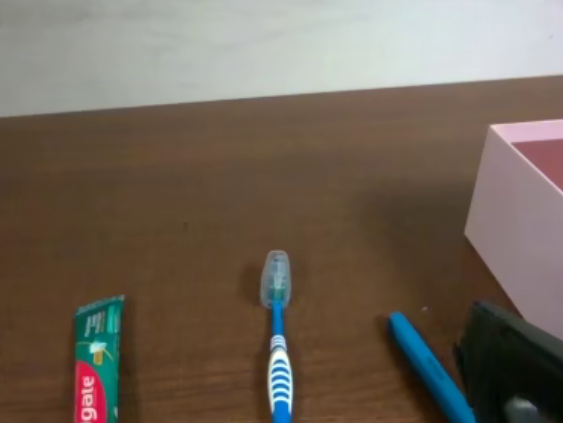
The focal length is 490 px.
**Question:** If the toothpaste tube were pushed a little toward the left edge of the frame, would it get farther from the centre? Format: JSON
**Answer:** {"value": "yes"}

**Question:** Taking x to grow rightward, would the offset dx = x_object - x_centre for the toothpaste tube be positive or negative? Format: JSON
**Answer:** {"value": "negative"}

